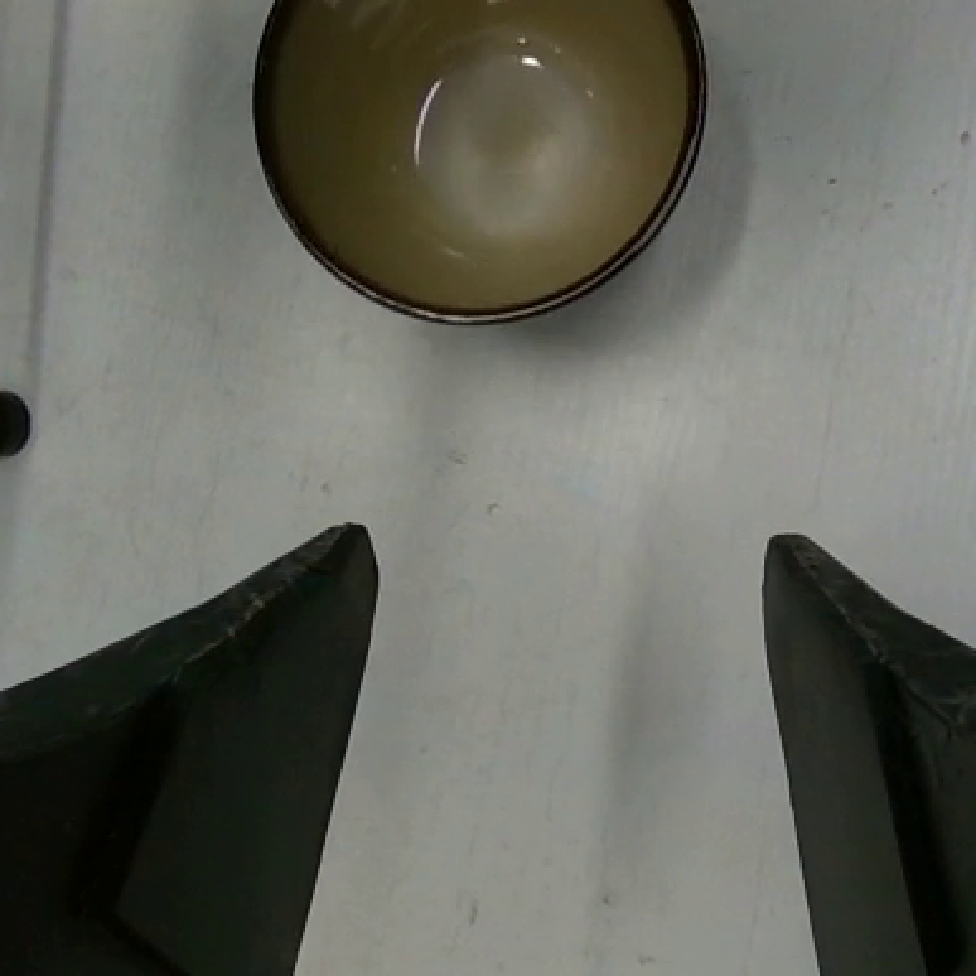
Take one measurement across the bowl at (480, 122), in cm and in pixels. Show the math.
Physical size ~ 11.5 cm
Opposite edges: (273, 194), (689, 12)
Size in pixels = sqrt((689 - 273)**2 + (194 - 12)**2) = 454 px
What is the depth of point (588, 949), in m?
0.302
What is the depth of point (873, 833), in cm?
8.9
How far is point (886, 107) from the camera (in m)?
0.283
